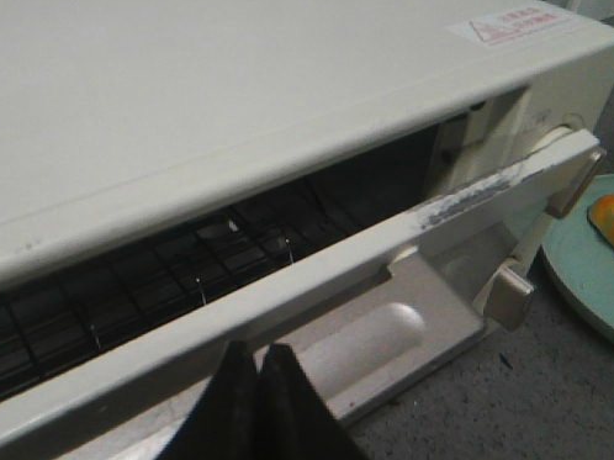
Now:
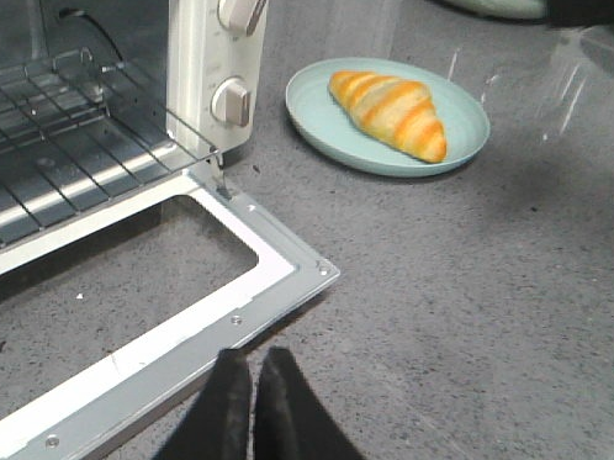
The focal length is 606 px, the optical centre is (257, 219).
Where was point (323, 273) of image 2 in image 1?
out of view
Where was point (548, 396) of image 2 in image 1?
out of view
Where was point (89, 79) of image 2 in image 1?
[273, 227]
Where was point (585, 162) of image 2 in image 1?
out of view
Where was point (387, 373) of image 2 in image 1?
out of view
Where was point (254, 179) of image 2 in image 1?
[505, 382]
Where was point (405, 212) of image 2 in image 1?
out of view
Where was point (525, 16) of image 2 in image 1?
out of view
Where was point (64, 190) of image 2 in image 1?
hidden
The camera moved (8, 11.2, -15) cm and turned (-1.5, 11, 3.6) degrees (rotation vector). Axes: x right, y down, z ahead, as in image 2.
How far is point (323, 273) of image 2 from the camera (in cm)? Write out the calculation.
Same point in image 1: out of view, so can't triangulate
Depth by eye: about 39.9 cm
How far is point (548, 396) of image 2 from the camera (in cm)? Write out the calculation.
Same point in image 1: out of view, so can't triangulate
Depth by eye: about 38.8 cm
